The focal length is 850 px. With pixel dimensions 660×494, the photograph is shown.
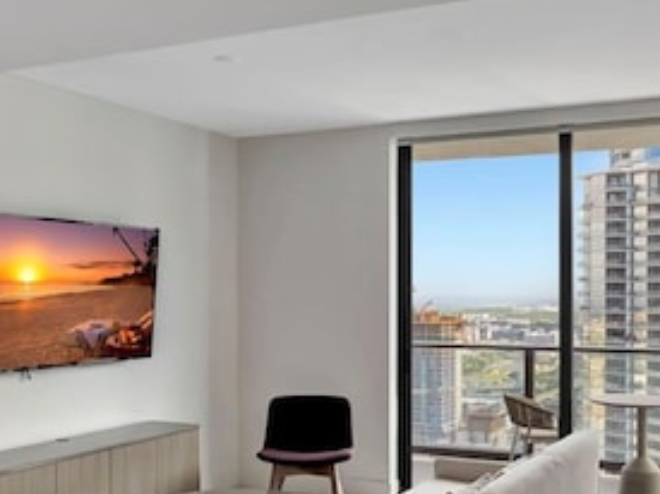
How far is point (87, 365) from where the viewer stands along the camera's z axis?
5208 mm

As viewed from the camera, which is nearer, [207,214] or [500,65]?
[500,65]

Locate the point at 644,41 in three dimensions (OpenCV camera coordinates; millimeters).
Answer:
(1518, -984, 4102)

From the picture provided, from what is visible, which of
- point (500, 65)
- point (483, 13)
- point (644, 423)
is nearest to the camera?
point (483, 13)

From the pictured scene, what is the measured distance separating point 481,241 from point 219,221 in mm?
1990

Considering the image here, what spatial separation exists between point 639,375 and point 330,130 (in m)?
2.86

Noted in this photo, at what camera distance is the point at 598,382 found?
19.3 feet

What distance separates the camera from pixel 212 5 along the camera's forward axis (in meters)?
2.41

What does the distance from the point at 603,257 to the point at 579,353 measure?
0.70 m

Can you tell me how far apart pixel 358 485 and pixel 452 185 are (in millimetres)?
2328

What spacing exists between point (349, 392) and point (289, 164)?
70.7 inches

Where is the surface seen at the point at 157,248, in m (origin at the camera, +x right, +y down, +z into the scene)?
(-1.14, 0.02, 5.70)

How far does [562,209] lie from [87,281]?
313cm

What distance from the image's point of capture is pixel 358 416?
20.3ft

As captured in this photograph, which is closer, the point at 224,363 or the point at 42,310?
the point at 42,310

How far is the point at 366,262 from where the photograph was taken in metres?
6.23

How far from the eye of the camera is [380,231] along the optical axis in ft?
20.3

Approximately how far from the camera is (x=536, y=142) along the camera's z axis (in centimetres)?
594

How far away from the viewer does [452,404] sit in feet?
20.9

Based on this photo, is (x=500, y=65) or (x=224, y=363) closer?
(x=500, y=65)

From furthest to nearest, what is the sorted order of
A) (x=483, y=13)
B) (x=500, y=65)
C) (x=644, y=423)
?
(x=644, y=423) → (x=500, y=65) → (x=483, y=13)

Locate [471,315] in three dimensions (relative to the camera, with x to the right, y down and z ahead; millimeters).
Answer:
(1064, 516, 6287)

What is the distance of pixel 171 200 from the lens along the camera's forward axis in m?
6.03
